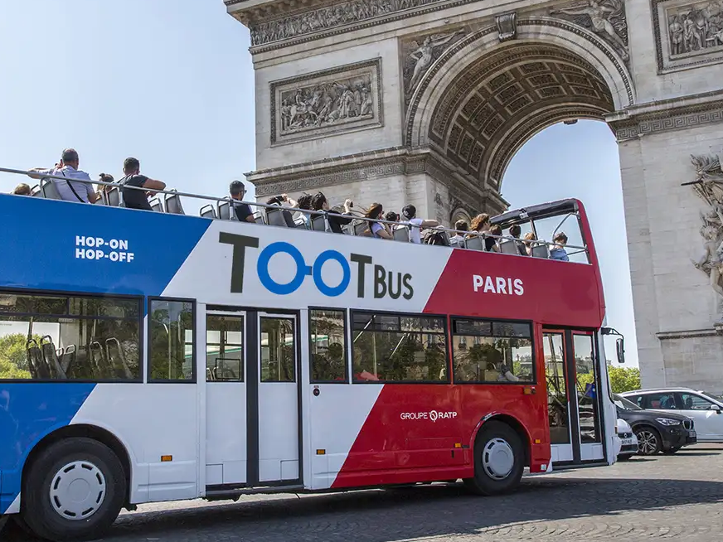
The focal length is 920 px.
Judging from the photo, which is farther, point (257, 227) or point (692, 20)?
point (692, 20)

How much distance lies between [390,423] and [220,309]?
8.02 feet

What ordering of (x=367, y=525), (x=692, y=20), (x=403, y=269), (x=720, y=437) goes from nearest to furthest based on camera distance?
1. (x=367, y=525)
2. (x=403, y=269)
3. (x=720, y=437)
4. (x=692, y=20)

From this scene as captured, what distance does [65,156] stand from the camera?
866cm

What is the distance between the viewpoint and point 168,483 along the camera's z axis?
329 inches

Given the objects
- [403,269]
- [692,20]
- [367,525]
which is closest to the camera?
[367,525]

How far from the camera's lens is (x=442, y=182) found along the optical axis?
99.5ft

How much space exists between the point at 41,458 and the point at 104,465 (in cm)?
59

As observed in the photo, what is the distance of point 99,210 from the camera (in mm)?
8339

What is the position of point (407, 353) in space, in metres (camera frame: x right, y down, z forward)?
(0.51, 0.93, 10.44)

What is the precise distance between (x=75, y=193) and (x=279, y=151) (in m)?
22.3

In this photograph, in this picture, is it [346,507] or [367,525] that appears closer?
[367,525]

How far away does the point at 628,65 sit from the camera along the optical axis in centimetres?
2699

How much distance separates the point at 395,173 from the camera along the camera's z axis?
28702 mm

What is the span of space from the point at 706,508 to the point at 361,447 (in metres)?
3.41

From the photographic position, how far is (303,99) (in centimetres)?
3061

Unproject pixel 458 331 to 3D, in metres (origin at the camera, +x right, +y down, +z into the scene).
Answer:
(1.14, 0.72, 10.95)

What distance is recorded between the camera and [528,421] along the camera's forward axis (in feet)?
38.5

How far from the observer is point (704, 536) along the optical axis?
23.6 ft

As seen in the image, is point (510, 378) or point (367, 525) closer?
point (367, 525)

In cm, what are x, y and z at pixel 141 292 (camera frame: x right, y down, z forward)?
(-202, 19, 837)

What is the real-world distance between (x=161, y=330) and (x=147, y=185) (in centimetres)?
145

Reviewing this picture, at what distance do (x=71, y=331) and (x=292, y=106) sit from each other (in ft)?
77.2
